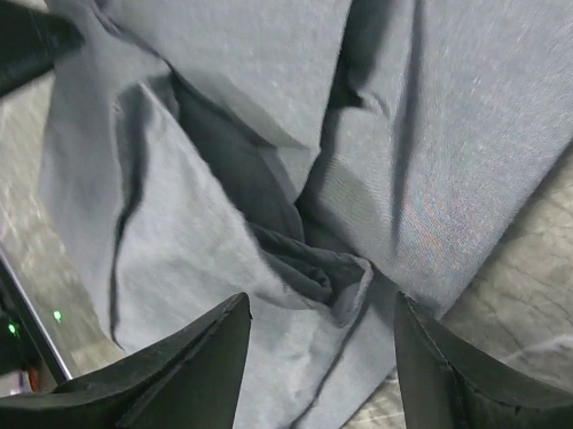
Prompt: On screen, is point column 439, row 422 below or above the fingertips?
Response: Below.

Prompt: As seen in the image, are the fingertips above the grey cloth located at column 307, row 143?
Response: No.

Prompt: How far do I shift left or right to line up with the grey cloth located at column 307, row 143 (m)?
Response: Left: 0.004 metres.

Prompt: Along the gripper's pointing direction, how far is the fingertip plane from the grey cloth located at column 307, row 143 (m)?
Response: About 0.042 metres.

